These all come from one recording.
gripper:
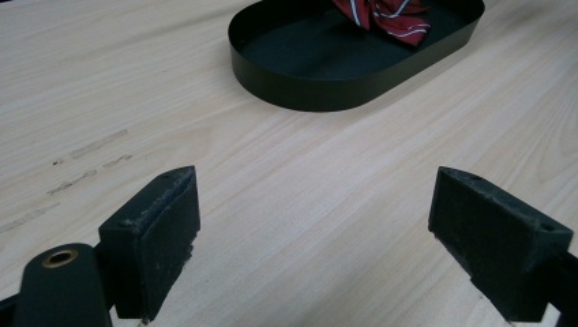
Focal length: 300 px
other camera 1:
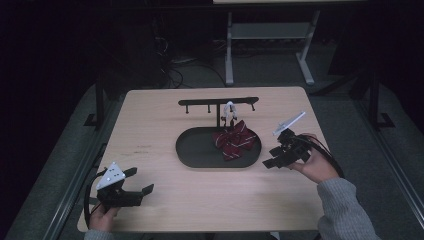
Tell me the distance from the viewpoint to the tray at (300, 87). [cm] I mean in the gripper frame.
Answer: 22.7
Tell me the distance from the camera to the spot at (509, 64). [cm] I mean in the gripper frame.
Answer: 29.5
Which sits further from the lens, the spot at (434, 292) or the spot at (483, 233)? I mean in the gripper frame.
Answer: spot at (434, 292)
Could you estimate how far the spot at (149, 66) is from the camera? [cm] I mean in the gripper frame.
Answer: 27.8
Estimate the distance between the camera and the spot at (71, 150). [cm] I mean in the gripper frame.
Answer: 20.9
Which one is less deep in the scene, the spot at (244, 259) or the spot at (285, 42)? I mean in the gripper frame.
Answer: spot at (244, 259)
